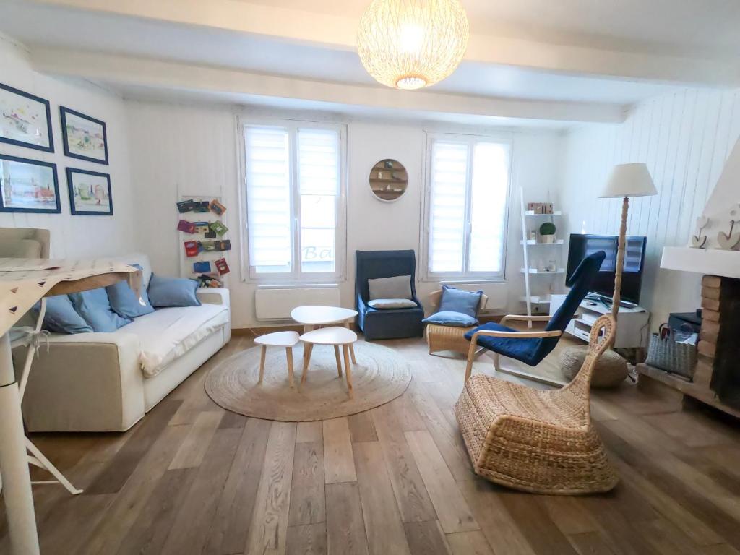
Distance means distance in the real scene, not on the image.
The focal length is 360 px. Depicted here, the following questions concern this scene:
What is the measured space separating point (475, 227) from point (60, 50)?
4271 mm

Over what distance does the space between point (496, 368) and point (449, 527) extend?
71.7 inches

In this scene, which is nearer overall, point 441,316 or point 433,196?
point 441,316

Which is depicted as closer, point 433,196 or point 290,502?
point 290,502

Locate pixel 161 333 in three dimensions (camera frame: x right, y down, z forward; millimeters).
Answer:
(-1523, 409, 2611)

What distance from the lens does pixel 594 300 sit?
3.72 meters

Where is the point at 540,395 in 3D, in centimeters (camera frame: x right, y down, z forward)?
(102, 71, 213)

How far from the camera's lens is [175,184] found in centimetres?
383

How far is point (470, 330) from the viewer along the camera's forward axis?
10.8 feet

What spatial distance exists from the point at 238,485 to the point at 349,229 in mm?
2992

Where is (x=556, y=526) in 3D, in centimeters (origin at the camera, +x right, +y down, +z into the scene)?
(81, 108, 156)

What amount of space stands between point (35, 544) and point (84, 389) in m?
1.03

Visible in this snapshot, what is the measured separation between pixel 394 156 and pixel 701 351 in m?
3.30

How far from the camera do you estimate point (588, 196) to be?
168 inches

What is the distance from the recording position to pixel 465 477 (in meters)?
1.85

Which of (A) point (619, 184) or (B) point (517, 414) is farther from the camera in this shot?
(A) point (619, 184)

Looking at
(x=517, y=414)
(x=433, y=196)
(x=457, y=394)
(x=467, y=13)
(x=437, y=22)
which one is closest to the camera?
(x=437, y=22)

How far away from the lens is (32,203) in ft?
8.66

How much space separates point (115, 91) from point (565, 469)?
469 cm

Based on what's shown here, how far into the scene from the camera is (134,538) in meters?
1.47

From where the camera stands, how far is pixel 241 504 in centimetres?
165

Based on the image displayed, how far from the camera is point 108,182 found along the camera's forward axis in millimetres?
3422

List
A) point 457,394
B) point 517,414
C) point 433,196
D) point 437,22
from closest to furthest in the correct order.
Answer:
1. point 437,22
2. point 517,414
3. point 457,394
4. point 433,196
